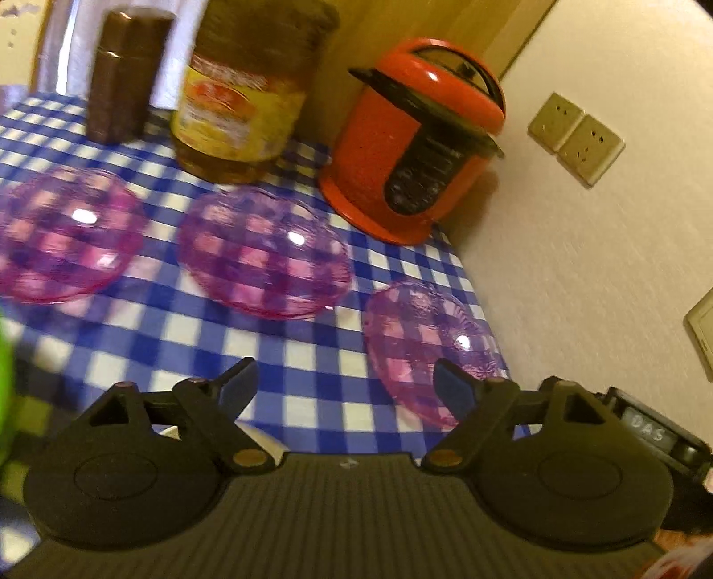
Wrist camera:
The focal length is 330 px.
| the blue-checked worktop at (187,321) depth from viewpoint | 25.9 cm |
| distant one of the surface at (216,141), the surface at (178,249) | the surface at (216,141) |
| far object the surface at (311,264) vs the surface at (188,343) | the surface at (311,264) |
| farther item, the surface at (398,382) vs the surface at (148,332) | the surface at (398,382) |
| spatial distance the blue-checked worktop at (187,321) to the surface at (311,264) | 15.6 cm |
| the surface at (188,343) → the surface at (216,141) length | 24.5 cm |
